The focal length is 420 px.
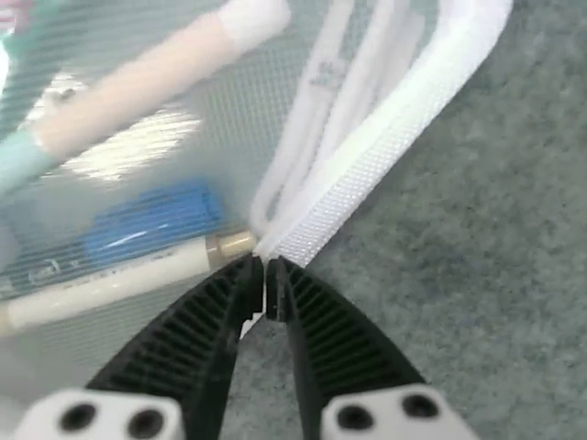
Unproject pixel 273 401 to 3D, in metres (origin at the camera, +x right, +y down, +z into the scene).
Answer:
(-0.005, 0.066, 0.148)

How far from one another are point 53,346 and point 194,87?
99 mm

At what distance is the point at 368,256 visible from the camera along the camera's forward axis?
126 millimetres

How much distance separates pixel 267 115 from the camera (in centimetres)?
11.9

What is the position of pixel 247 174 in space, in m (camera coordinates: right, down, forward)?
(-0.013, -0.012, 0.125)

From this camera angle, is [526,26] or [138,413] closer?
[138,413]

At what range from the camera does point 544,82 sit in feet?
0.348

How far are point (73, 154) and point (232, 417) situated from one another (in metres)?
0.105

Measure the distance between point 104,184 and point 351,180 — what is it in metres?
0.072

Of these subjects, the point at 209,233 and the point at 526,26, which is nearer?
the point at 526,26

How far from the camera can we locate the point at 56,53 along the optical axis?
0.362 feet

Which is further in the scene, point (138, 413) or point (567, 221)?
point (567, 221)

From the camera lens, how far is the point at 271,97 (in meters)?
0.117

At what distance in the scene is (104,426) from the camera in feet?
0.230

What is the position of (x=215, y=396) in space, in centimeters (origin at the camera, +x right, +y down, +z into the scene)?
(-1.6, 4.0, 9.2)

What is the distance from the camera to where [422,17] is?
107 millimetres

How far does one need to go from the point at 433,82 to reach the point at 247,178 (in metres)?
0.058

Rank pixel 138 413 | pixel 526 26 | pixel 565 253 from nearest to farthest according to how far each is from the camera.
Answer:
pixel 138 413
pixel 526 26
pixel 565 253

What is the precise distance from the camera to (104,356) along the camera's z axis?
14.2 cm

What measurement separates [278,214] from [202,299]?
35 mm

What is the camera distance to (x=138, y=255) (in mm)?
129

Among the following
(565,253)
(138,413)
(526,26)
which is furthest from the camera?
(565,253)

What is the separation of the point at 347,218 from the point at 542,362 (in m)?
0.083
